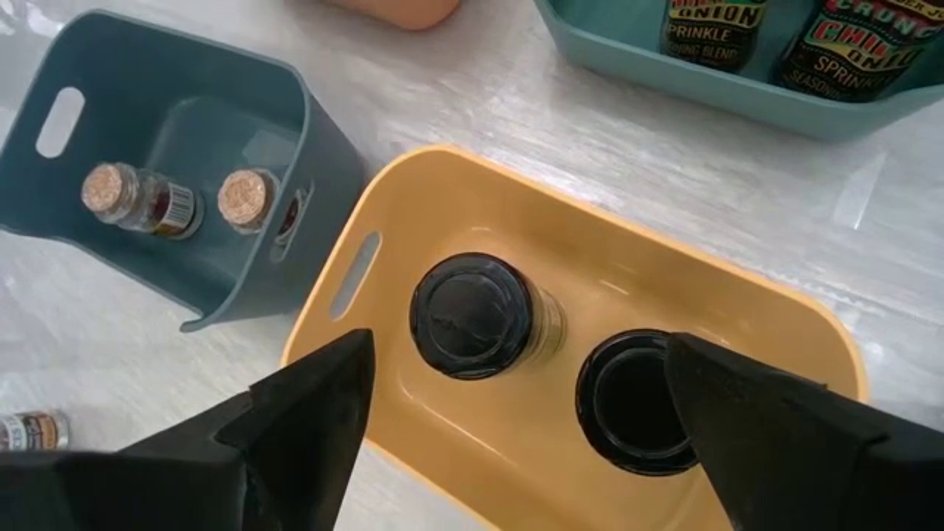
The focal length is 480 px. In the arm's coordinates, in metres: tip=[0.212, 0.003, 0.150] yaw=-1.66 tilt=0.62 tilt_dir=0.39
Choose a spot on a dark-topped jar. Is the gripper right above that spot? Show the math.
Dark-topped jar: at (487, 319)
Where the gripper would land: (585, 352)
Gap right in the picture: about -0.022 m
Gap up in the picture: about 0.010 m
Picture right, in the arm's axes = (cos(yaw), sin(yaw)) = (cos(-1.66), sin(-1.66)) = (-0.089, -0.996)
Picture up, in the arm's axes = (-sin(yaw), cos(yaw)) = (0.996, -0.089)
Move = gap right * picture right + gap up * picture up = -0.022 * (-0.089, -0.996) + 0.010 * (0.996, -0.089) = (0.012, 0.021) m
Target = tip + move = (0.212, 0.003) + (0.012, 0.021) = (0.224, 0.024) m
Distance to move = sqrt(0.012^2 + 0.021^2) = 0.024 m
Lined up (within 0.02 m)? 0.024 >= 0.02, so no
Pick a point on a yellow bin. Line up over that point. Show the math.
Yellow bin: at (487, 437)
Where the gripper would land: (585, 352)
Gap right in the picture: about -0.052 m
Gap up in the picture: about -0.044 m
Picture right, in the arm's axes = (cos(yaw), sin(yaw)) = (cos(-1.66), sin(-1.66)) = (-0.089, -0.996)
Picture up, in the arm's axes = (-sin(yaw), cos(yaw)) = (0.996, -0.089)
Move = gap right * picture right + gap up * picture up = -0.052 * (-0.089, -0.996) + (-0.044) * (0.996, -0.089) = (-0.039, 0.056) m
Target = tip + move = (0.212, 0.003) + (-0.039, 0.056) = (0.173, 0.059) m
Distance to move = sqrt((-0.039)^2 + 0.056^2) = 0.068 m
Lined up before the move (within 0.02 m)? 0.068 >= 0.02, so no
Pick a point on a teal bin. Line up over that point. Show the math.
Teal bin: at (201, 111)
Where the gripper would land: (585, 352)
Gap right in the picture: about -0.268 m
Gap up in the picture: about 0.174 m
Picture right, in the arm's axes = (cos(yaw), sin(yaw)) = (cos(-1.66), sin(-1.66)) = (-0.089, -0.996)
Picture up, in the arm's axes = (-sin(yaw), cos(yaw)) = (0.996, -0.089)
Move = gap right * picture right + gap up * picture up = -0.268 * (-0.089, -0.996) + 0.174 * (0.996, -0.089) = (0.197, 0.251) m
Target = tip + move = (0.212, 0.003) + (0.197, 0.251) = (0.409, 0.254) m
Distance to move = sqrt(0.197^2 + 0.251^2) = 0.319 m
Lined up before the move (within 0.02 m)? 0.319 >= 0.02, so no
